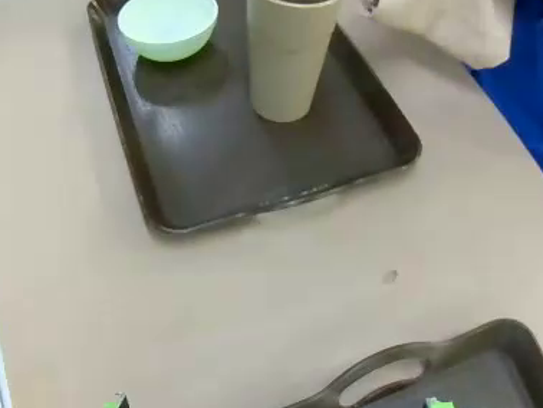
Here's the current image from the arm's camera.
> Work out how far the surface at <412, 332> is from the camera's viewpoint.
0.44 meters
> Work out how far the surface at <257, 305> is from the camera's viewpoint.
0.44 meters
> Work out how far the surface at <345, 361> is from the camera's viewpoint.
0.42 meters
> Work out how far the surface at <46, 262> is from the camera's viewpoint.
0.45 meters
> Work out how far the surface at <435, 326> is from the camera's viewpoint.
0.44 meters
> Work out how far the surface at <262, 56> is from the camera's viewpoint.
0.48 meters
